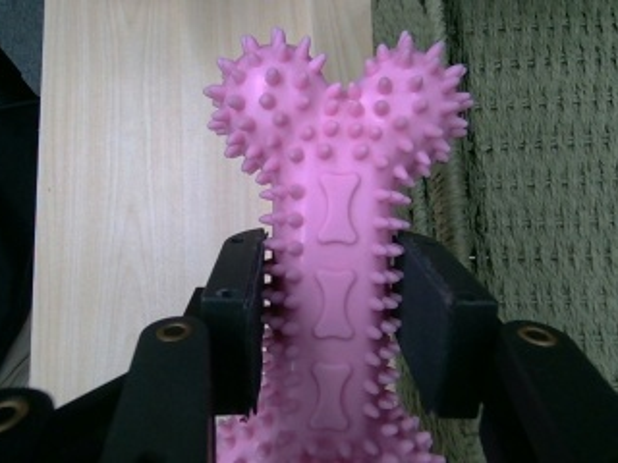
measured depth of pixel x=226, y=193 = 28.2 cm
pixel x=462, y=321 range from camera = 6.8 cm
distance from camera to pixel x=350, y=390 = 7.6 cm
